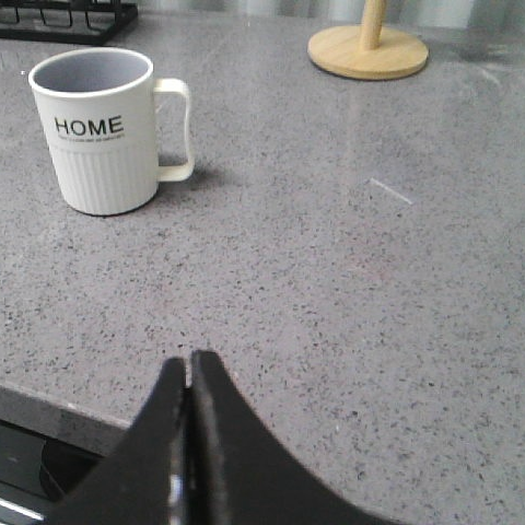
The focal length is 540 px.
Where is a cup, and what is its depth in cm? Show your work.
Position in the image: (95, 79)
Endpoints: (97, 48), (143, 203)
Size in the image = sqrt((143 - 97)**2 + (203 - 48)**2) = 162 px
Physical size ~ 11.5 cm
Distance = focal length * physical size / size in the image = 540 * 11.5 / 162 = 38.3 cm
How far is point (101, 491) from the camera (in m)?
0.067
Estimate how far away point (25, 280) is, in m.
0.346
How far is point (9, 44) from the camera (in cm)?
68.4
